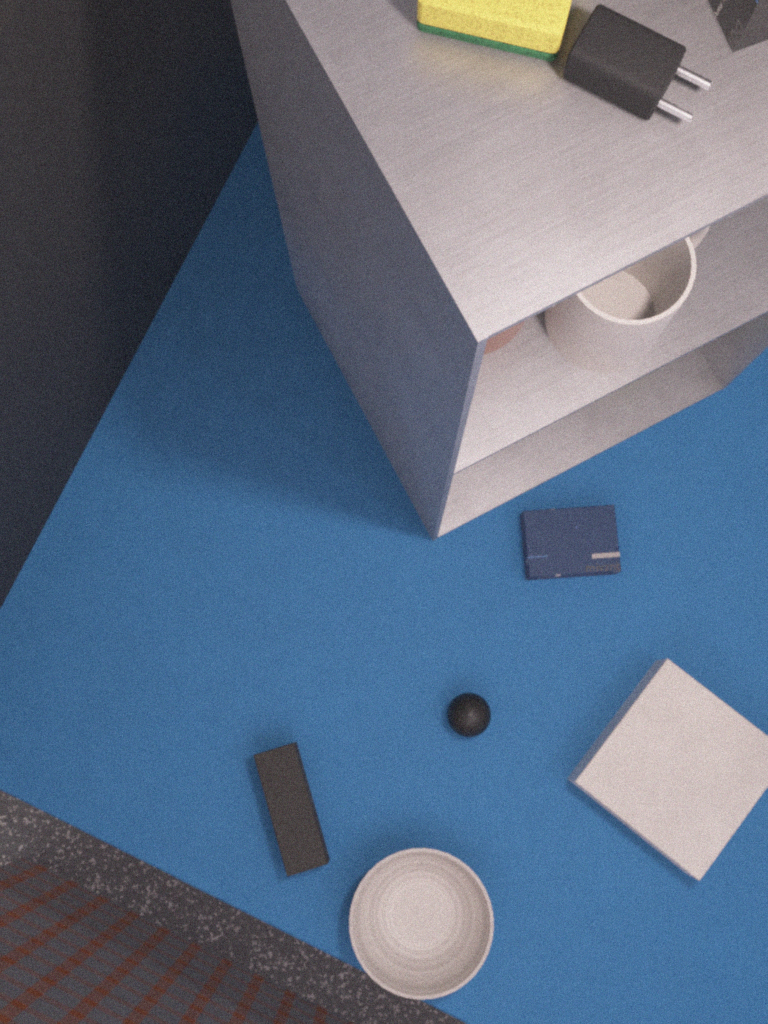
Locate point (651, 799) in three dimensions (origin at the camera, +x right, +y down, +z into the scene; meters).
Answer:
(0.248, 0.267, 1.055)

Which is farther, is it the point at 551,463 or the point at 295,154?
the point at 551,463

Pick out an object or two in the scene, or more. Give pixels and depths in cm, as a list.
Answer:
- box (677,767): 105.9 cm

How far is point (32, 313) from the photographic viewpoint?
0.921m

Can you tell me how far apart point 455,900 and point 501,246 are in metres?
0.738

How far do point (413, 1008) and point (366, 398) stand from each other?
3.488 feet

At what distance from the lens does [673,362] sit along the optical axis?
1173mm

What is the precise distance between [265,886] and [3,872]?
2.295 ft

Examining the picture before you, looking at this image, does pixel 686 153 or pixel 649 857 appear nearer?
pixel 686 153

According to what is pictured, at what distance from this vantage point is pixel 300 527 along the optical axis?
115.3 centimetres

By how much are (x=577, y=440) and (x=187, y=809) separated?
0.534m

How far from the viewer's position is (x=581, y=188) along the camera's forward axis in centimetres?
54.1

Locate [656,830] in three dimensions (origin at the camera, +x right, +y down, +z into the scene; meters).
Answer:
(0.252, 0.294, 1.050)

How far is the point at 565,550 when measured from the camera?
1.117 m

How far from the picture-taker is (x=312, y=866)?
1060mm

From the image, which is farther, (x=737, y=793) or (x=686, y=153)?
(x=737, y=793)

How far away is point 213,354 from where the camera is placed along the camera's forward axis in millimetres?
1185

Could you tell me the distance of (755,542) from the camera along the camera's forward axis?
3.759 ft
